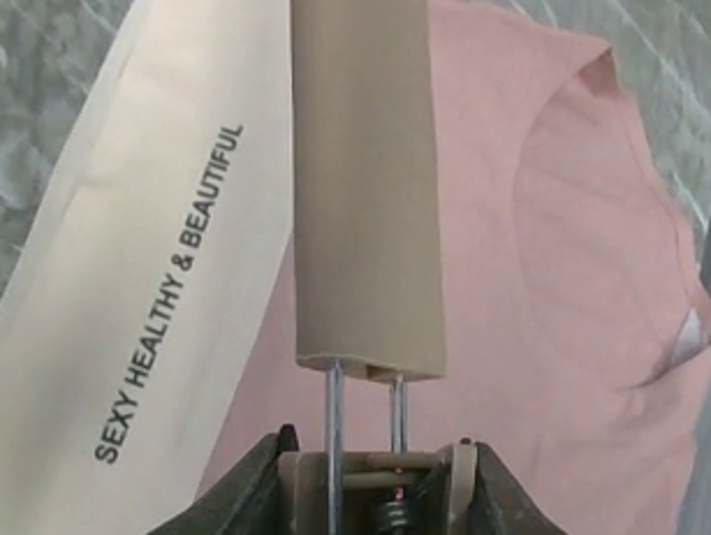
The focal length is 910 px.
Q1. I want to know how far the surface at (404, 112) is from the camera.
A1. 14.2 cm

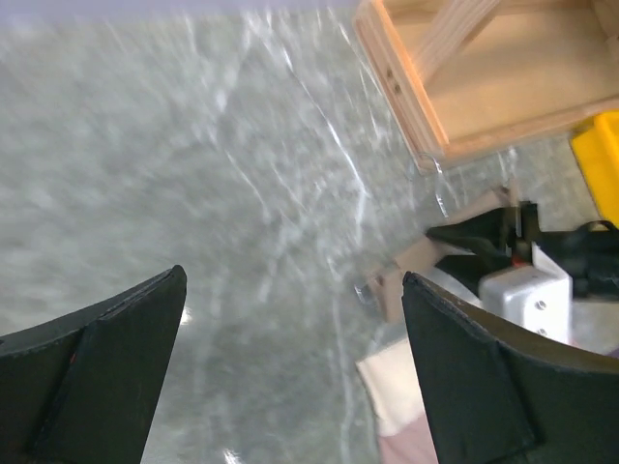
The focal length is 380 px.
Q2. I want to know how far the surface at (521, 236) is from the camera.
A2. 30.3 cm

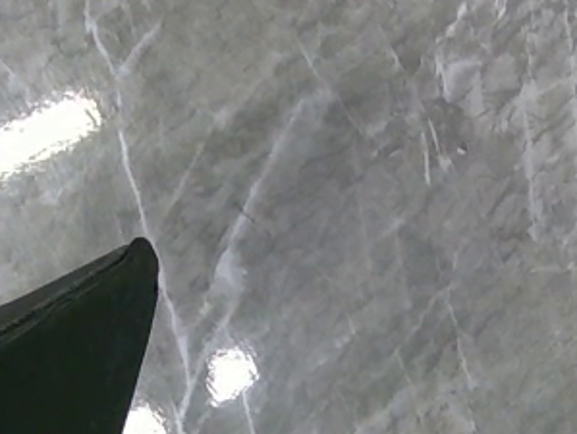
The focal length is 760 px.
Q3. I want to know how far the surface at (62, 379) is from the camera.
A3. 11.7 cm

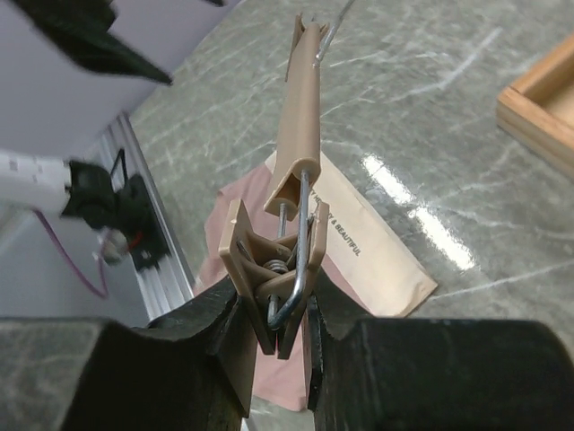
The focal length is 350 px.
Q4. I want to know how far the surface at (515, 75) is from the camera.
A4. 40.6 cm

